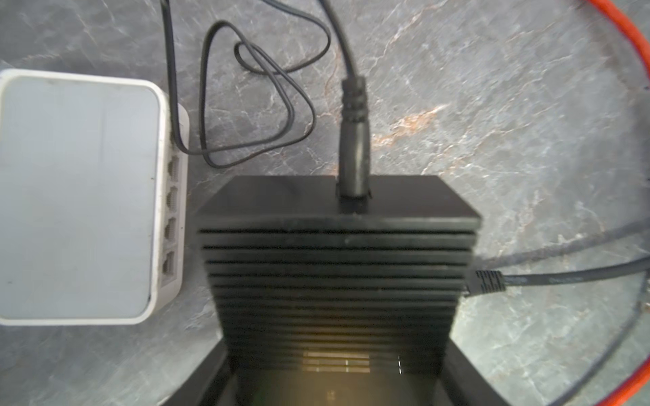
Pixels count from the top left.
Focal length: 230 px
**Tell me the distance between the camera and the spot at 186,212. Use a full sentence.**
Looking through the camera, the spot at 186,212 is about 126 mm away.

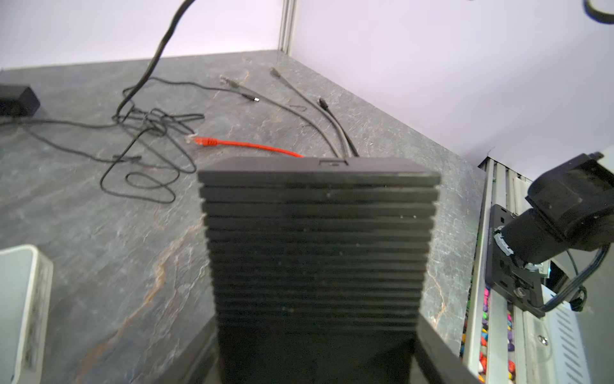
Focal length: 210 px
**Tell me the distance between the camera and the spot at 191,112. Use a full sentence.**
Looking through the camera, the spot at 191,112 is about 379 mm away.

